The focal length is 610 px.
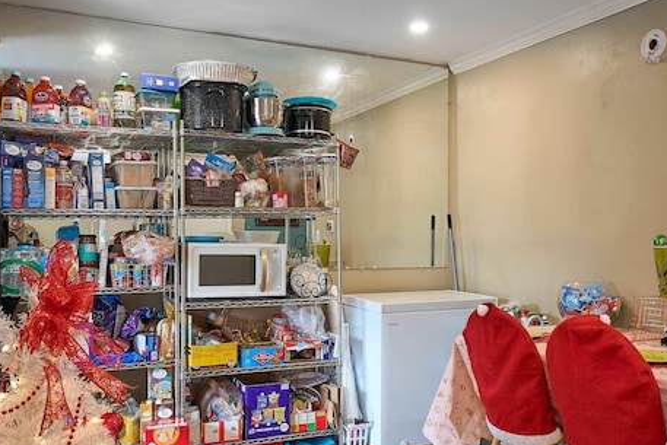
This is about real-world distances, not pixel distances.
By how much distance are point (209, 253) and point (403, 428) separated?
1502 millimetres

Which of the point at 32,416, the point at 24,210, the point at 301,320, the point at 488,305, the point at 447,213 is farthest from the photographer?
the point at 447,213

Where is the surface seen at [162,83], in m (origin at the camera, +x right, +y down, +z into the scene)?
(-0.90, -0.73, 3.30)

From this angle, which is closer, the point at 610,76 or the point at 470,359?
the point at 470,359

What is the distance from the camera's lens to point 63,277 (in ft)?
5.56

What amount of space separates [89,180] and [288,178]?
1095 millimetres

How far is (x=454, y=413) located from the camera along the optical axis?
2.72 metres

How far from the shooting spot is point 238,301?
340 cm

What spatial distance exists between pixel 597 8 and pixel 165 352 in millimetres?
2962

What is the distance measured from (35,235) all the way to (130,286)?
57cm

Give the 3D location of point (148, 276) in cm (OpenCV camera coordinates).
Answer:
(-98, 29, 324)

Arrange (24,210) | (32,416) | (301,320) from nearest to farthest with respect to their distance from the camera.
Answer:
1. (32,416)
2. (24,210)
3. (301,320)

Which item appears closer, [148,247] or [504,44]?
[148,247]

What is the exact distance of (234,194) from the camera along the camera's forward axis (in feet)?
11.2

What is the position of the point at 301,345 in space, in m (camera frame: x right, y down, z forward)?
(-0.19, 0.71, 3.50)

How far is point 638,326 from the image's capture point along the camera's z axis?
115 inches

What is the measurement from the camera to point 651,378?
1.91 m

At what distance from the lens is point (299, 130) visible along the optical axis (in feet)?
11.8

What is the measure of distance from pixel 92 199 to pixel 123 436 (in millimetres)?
1241

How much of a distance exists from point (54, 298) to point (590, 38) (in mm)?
3051

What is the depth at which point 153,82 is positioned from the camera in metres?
3.29

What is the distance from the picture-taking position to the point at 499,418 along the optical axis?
246 centimetres

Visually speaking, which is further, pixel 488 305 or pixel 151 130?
pixel 151 130
